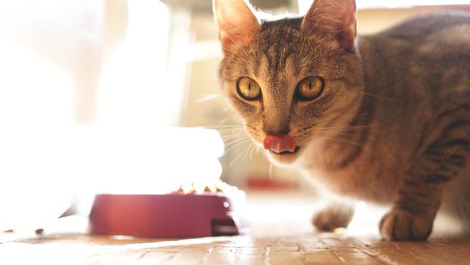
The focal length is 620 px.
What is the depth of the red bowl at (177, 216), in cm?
40.6
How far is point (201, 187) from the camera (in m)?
0.434
